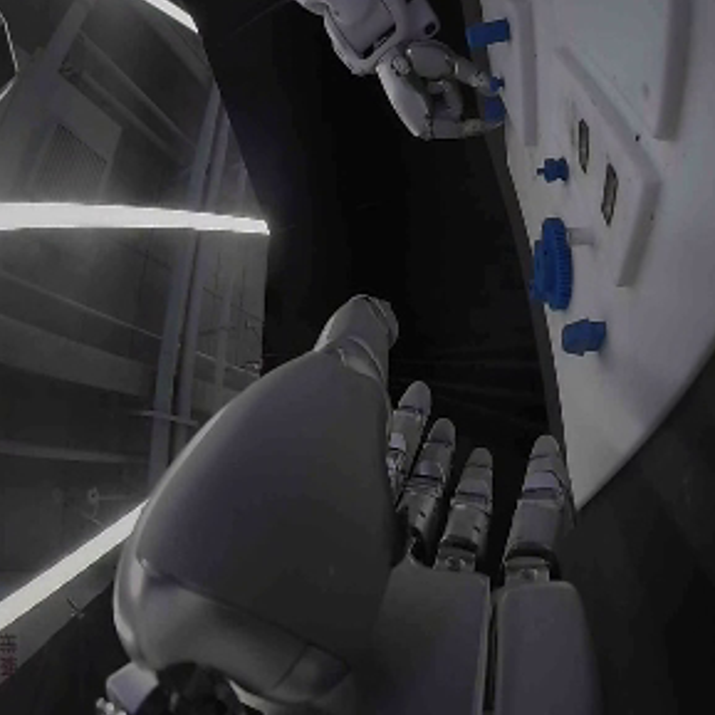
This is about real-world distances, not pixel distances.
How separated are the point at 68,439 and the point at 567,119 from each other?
2.609m

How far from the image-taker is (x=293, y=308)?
158.6 centimetres

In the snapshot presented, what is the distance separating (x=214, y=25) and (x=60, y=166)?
61.88 inches

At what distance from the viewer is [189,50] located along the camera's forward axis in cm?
259.6

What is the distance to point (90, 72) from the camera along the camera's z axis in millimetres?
1714

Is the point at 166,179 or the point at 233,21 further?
the point at 166,179

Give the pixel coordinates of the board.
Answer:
[664,315]

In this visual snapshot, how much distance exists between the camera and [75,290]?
5.820 feet

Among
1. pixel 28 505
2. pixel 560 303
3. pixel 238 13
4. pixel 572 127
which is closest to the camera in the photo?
pixel 572 127

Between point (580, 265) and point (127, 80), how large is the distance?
3279 millimetres

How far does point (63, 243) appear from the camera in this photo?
5.429 feet

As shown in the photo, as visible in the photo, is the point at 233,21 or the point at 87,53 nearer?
the point at 233,21

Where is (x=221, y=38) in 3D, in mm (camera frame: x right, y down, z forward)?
(-508, -1012, 1039)

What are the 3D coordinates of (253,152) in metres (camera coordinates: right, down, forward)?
(-0.431, -0.704, 1.305)

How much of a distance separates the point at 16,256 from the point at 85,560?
151.7cm

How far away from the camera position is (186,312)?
2423mm

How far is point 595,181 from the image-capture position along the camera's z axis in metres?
0.124

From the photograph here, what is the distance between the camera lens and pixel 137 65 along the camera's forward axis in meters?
2.123
